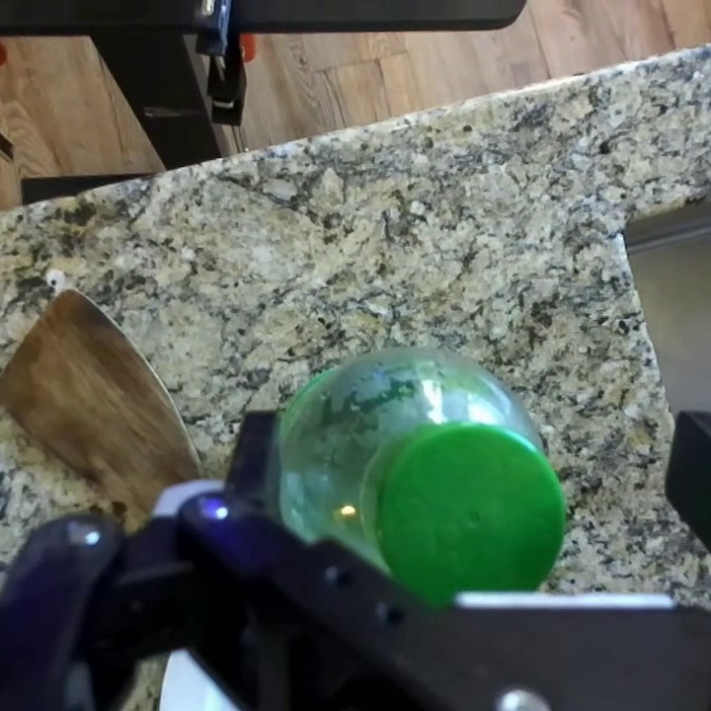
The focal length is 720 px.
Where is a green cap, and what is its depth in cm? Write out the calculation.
Location: (469, 521)
Opposite edges: (377, 523), (562, 495)
Size in the image = sqrt((562 - 377)^2 + (523 - 495)^2) = 187 px
Actual size: about 4.0 cm
Distance from the camera = focal length * actual size / size in the image = 720 * 4.0 / 187 = 15.4 cm
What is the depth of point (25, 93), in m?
1.300
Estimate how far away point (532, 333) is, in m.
0.415
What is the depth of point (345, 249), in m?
0.410
